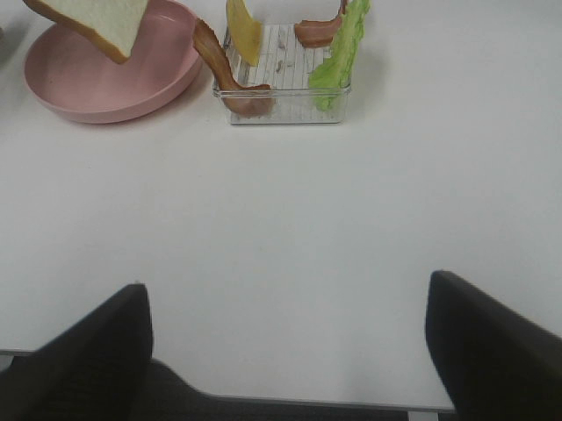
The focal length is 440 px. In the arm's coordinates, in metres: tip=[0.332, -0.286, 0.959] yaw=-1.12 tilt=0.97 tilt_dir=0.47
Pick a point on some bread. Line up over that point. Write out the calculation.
Bread: pixel (96, 22)
Where the gripper would land: below the image
Offset right in the image ≈ -0.161 m
Offset up in the image ≈ 0.307 m
Image right, in the arm's axes = (cos(yaw), sin(yaw)) = (cos(-1.12), sin(-1.12)) = (0.436, -0.900)
Image up, in the arm's axes = (-sin(yaw), cos(yaw)) = (0.900, 0.436)
Move = offset right × image right + offset up × image up = -0.161 × (0.436, -0.900) + 0.307 × (0.900, 0.436) = (0.206, 0.279) m
Goal = tip + move = (0.332, -0.286) + (0.206, 0.279) = (0.538, -0.007) m
Distance to move = √(0.206² + 0.279²) = 0.347 m
Lined up to begin with (within 0.02 m)? 0.347 ≥ 0.02, so no
